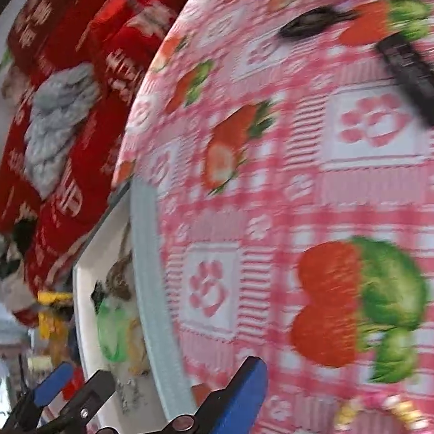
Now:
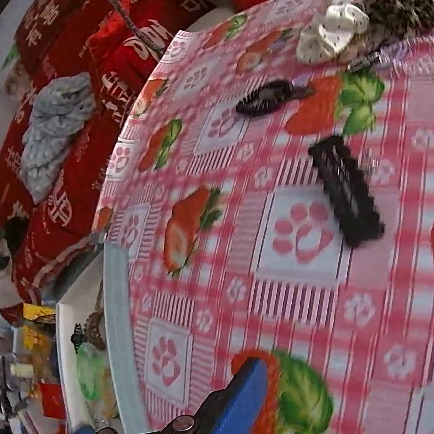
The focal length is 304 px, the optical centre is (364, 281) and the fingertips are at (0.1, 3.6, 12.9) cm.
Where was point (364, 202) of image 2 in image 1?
out of view
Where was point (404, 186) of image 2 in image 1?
out of view
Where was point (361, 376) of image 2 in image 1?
out of view
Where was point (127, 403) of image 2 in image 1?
[159, 347]
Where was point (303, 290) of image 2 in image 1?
[381, 172]
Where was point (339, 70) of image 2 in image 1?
out of view
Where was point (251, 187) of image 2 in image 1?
[307, 93]
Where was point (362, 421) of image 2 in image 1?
out of view
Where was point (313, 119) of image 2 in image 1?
[365, 33]
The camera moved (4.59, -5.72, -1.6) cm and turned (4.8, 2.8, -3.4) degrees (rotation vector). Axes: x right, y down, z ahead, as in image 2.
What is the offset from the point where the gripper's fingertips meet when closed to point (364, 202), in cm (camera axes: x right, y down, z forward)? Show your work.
Match in image 1: out of view, so can't triangulate
Estimated depth ≈ 19.0 cm
Right of the camera ≈ 0.0 cm
Down from the camera ≈ -5.1 cm
From the fingertips = (right, down, depth) − fingertips = (0.0, -5.1, 19.0) − (0.1, 3.6, 12.9) = (-0.1, -8.7, 6.1) cm
Between the fingers? no
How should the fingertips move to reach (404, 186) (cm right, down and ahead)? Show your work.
Match in image 1: out of view, so can't triangulate
Estimated depth ≈ 19.1 cm
Right of the camera ≈ 2.6 cm
Down from the camera ≈ -6.2 cm
From the fingertips = (right, down, depth) − fingertips = (2.6, -6.2, 19.1) − (0.1, 3.6, 12.9) = (2.5, -9.8, 6.2) cm
Between the fingers? no
